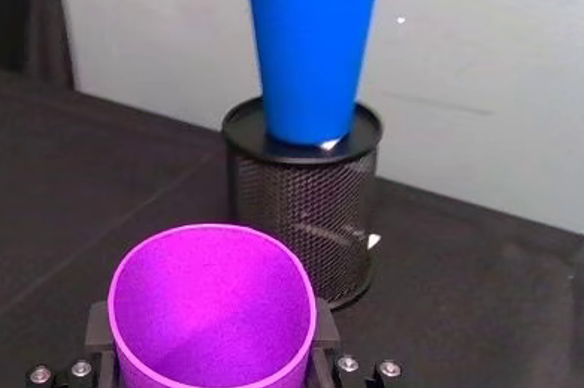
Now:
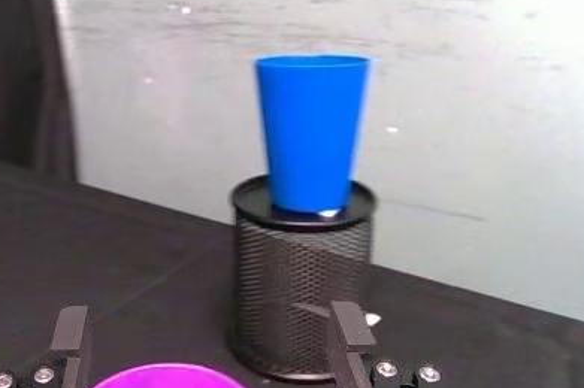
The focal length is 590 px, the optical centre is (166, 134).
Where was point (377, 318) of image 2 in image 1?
[377, 239]
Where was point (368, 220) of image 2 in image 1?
[372, 151]
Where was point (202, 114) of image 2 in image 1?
[198, 4]
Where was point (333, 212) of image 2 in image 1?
[335, 142]
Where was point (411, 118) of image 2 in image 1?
[422, 7]
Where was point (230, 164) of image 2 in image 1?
[229, 57]
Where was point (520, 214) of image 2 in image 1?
[531, 108]
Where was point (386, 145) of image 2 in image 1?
[393, 38]
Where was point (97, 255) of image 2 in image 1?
[89, 173]
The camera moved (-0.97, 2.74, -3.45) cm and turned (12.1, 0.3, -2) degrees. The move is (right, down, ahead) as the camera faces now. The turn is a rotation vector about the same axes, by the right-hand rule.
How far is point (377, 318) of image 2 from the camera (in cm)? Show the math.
Same point in image 1: (377, 239)
Lens distortion: small
With the camera's turn undone = (377, 239) rotated by (-12.1, -0.3, 2) degrees = (381, 382)
Disparity in y = 382 - 318 = 64 px
Pixels from centre = 382 - 134 = 248 px
Depth = (focal length * move down - pixels from centre * move ahead) / disparity = (590 * 2.74 - 248 * (-3.45)) / 64 = (1616.6 - (-855.6)) / 64 = 2472.2 / 64 = 38.6 cm
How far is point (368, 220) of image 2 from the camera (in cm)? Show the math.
Same point in image 1: (372, 151)
Lens distortion: small
With the camera's turn undone = (372, 151) rotated by (-12.1, -0.3, 2) degrees = (372, 286)
Disparity in y = 286 - 220 = 66 px
Pixels from centre = 286 - 134 = 152 px
Depth = (focal length * move down - pixels from centre * move ahead) / disparity = (590 * 2.74 - 152 * (-3.45)) / 66 = (1616.6 - (-524.4)) / 66 = 2141 / 66 = 32.4 cm
